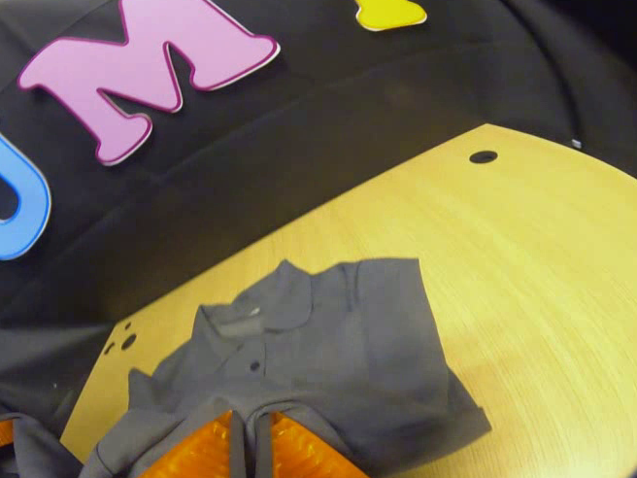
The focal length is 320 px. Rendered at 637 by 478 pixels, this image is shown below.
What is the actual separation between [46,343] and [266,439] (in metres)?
0.88

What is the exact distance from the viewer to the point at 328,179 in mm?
577

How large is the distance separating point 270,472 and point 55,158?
58.2cm

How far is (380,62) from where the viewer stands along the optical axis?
1.464 ft

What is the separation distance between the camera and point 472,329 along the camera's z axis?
0.25m

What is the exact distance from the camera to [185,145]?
0.45 metres

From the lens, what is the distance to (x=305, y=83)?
17.48 inches

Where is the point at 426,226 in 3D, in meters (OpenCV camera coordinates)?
(0.147, -0.022, 0.404)

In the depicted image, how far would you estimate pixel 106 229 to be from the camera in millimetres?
492

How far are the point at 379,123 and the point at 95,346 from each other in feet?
2.97

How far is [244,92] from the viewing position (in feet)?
1.41

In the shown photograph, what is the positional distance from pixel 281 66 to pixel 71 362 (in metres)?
0.94

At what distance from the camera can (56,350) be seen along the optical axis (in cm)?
57.4

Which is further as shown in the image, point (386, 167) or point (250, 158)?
point (386, 167)

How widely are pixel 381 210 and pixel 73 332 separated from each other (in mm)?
818

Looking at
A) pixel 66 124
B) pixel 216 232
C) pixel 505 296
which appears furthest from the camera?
pixel 216 232

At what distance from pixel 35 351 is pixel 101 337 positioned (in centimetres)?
22.4

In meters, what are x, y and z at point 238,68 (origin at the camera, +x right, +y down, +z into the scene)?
(-0.100, -0.299, 0.400)

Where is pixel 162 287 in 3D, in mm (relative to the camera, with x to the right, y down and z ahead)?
(-347, 118, 628)

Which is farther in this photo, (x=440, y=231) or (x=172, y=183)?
(x=172, y=183)

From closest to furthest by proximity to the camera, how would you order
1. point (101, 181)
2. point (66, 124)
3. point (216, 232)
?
1. point (66, 124)
2. point (101, 181)
3. point (216, 232)

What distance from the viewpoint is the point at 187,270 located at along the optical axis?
2.027 ft
